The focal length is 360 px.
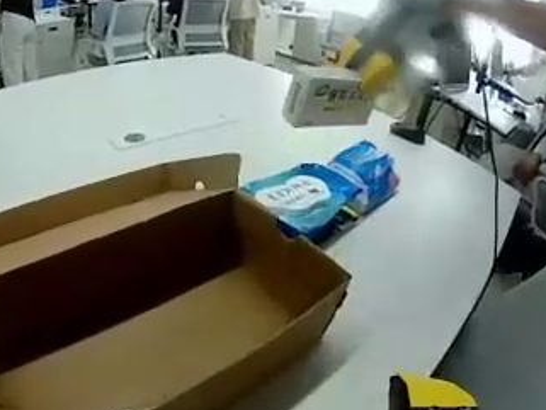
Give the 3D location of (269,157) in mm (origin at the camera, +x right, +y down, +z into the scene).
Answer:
(-5, -84, 635)

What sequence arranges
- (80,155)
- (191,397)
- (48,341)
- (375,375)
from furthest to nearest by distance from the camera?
(80,155) > (375,375) > (48,341) > (191,397)

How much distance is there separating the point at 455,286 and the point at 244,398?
0.324m

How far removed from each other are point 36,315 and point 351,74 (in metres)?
0.397

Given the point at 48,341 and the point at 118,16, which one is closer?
the point at 48,341

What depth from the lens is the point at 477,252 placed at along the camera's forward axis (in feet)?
1.680

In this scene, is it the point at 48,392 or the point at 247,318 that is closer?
the point at 48,392

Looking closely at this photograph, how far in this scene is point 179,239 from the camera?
338mm

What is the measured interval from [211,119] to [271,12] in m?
3.707

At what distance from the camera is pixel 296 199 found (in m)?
0.460

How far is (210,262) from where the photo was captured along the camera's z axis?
1.250 ft

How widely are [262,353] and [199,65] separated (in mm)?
1077

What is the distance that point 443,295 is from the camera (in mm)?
421

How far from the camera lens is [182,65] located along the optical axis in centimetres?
110.2

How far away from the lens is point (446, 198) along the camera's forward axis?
641mm

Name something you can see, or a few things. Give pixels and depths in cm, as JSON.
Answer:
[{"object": "blue packs", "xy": [325, 193], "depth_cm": 48.2}, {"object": "brown cardboard shoe box", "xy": [138, 312], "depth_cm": 32.1}]

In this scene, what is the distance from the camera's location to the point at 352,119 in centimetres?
41.3

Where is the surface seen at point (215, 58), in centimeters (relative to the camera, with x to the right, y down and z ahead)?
(-19.4, -54.1, 123.8)
